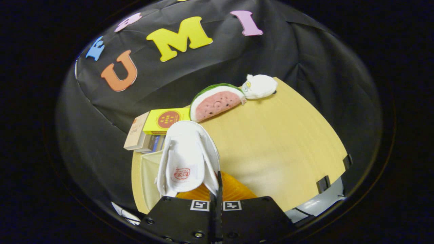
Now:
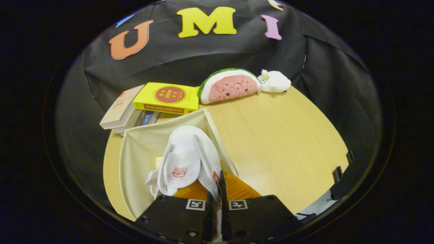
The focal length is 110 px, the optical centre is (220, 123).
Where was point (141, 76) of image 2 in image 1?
[146, 101]
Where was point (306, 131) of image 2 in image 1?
[288, 139]
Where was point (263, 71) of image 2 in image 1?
[248, 76]
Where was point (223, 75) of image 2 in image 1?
[203, 97]
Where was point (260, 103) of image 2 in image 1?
[245, 113]
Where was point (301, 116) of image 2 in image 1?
[287, 122]
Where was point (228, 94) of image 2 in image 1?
[211, 113]
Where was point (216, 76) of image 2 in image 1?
[198, 99]
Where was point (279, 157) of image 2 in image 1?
[250, 167]
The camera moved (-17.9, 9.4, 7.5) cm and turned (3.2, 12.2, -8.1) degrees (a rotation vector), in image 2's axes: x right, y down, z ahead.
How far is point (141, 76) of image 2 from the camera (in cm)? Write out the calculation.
Same point in image 1: (146, 101)
Lens distortion: too large to triangulate
Depth by eye ≈ 49.1 cm
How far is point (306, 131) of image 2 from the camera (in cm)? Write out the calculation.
Same point in image 1: (288, 139)
Lens distortion: too large to triangulate
Depth by eye ≈ 34.9 cm
